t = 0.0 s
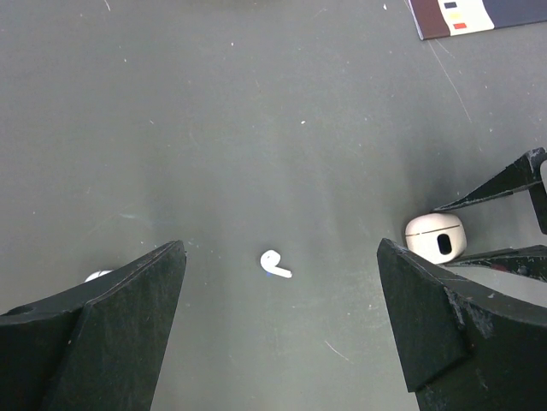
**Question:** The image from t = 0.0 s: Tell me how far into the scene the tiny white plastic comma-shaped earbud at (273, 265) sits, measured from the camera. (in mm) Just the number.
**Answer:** 298

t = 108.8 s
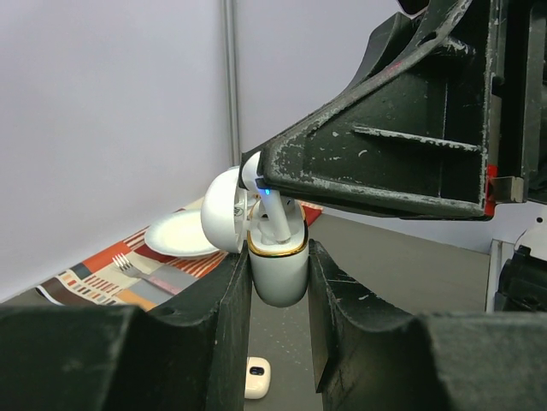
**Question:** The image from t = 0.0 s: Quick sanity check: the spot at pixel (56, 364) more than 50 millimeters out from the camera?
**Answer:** Yes.

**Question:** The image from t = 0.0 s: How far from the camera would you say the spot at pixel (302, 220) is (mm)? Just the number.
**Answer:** 313

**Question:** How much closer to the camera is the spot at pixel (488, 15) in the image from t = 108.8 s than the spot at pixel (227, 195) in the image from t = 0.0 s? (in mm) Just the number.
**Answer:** 187

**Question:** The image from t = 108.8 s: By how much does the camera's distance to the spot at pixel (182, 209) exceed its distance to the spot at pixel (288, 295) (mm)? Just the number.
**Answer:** 772

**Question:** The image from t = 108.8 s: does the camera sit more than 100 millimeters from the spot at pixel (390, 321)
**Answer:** No.

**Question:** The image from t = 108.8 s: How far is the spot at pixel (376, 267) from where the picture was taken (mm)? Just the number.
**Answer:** 663

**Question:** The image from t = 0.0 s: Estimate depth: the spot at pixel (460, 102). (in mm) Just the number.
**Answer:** 344

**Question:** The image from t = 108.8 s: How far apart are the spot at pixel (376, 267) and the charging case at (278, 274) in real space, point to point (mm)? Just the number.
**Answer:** 589

